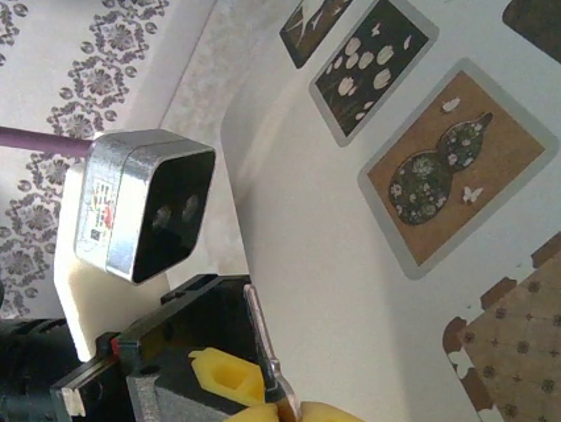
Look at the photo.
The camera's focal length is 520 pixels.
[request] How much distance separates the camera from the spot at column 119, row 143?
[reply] 15.7 centimeters from the camera.
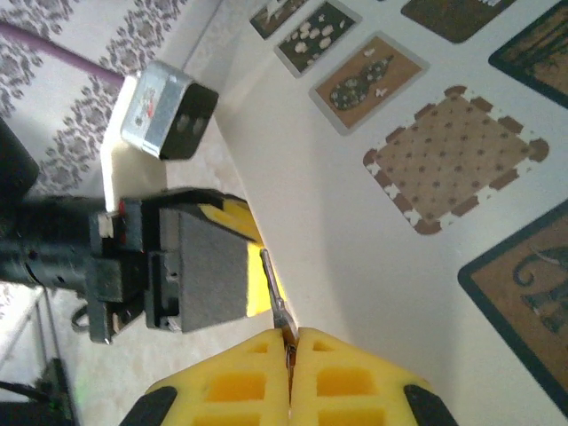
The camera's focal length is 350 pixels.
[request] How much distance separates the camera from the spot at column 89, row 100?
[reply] 59.8 centimeters from the camera.
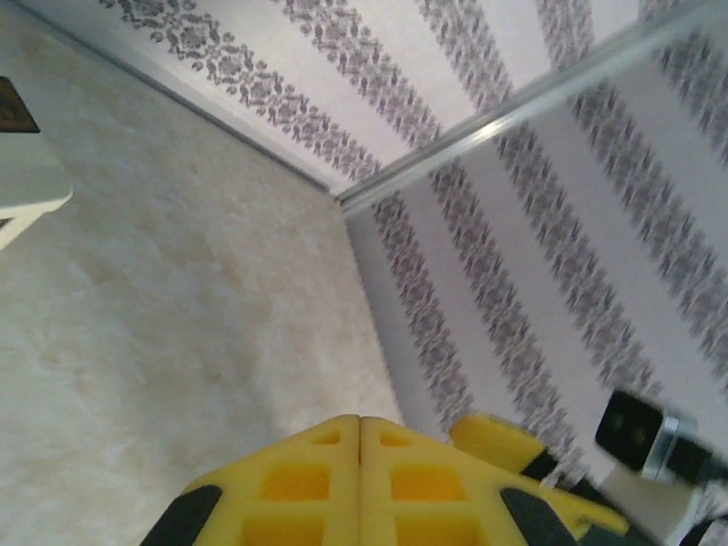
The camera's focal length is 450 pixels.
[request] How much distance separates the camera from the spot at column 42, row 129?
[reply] 38.7 centimeters from the camera.
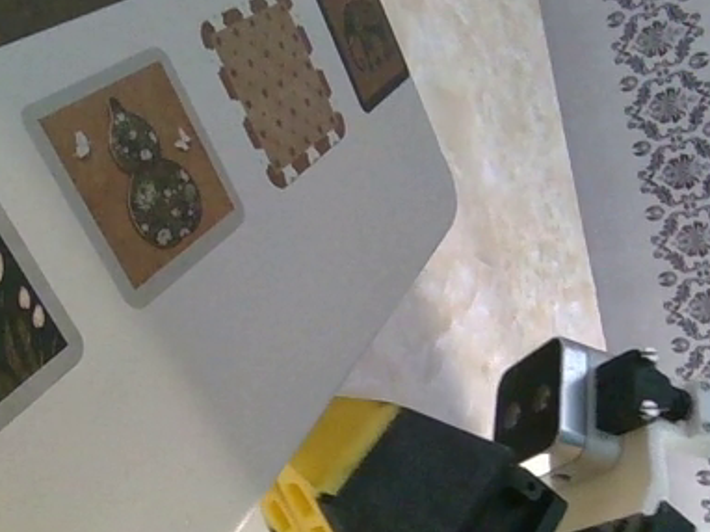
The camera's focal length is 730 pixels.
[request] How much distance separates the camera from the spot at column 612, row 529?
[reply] 19.0 centimeters from the camera.
